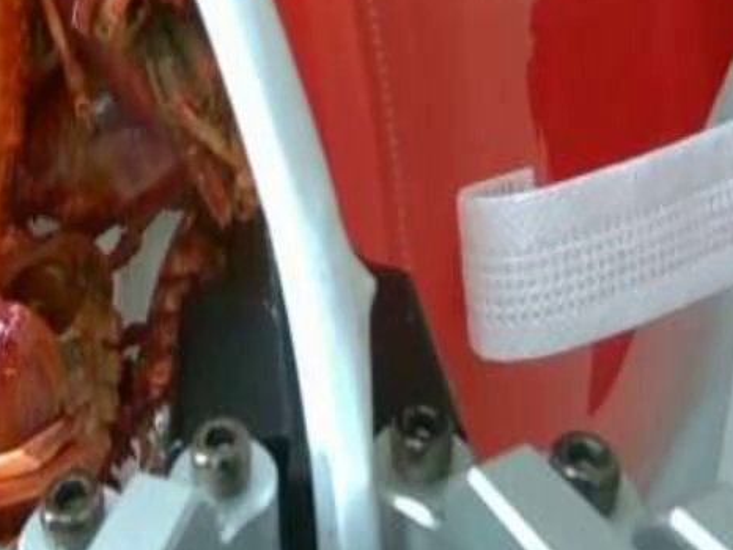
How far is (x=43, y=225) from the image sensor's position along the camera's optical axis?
0.425 ft

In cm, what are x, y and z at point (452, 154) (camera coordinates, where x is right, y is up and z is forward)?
(2.3, 2.5, 21.8)

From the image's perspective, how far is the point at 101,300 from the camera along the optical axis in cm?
13.7

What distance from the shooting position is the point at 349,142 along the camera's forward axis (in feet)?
0.628

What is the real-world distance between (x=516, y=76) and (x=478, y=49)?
0.017 metres

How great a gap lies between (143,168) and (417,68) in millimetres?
96

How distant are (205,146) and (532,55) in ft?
0.457

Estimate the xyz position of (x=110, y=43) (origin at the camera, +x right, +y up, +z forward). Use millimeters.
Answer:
(-43, 29, 122)

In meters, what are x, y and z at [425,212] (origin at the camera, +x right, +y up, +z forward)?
(0.015, 0.013, 0.209)

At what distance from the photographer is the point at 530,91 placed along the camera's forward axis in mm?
241

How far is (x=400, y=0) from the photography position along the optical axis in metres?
0.202

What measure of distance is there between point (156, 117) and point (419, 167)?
0.095 metres

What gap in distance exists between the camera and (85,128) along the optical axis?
0.127m

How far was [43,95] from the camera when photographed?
0.410 ft

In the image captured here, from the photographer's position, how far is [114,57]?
0.123 metres

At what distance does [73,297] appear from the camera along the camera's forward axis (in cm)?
13.3
